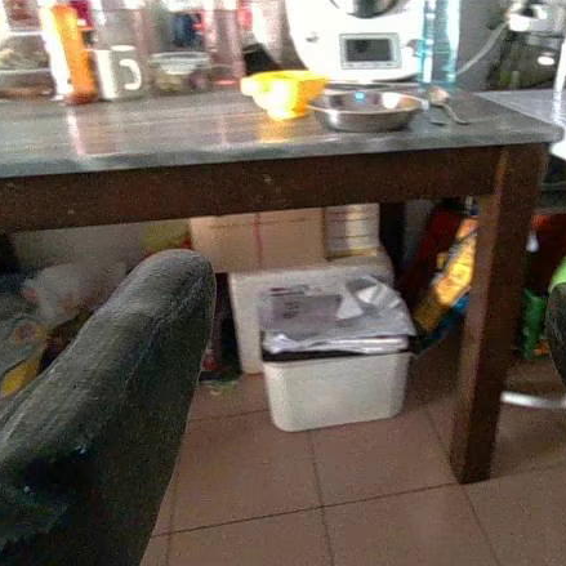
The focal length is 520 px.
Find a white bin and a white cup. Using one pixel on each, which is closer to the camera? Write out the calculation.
White bin: pixel (334, 360), depth ≈ 104.9 cm
White cup: pixel (117, 72), depth ≈ 87.8 cm
Compare the depths: 87.8 < 104.9
Closer: white cup
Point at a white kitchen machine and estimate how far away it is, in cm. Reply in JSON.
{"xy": [365, 18], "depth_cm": 102.3}
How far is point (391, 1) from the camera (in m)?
1.041
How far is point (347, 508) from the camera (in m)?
0.982
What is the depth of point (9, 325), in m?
1.096
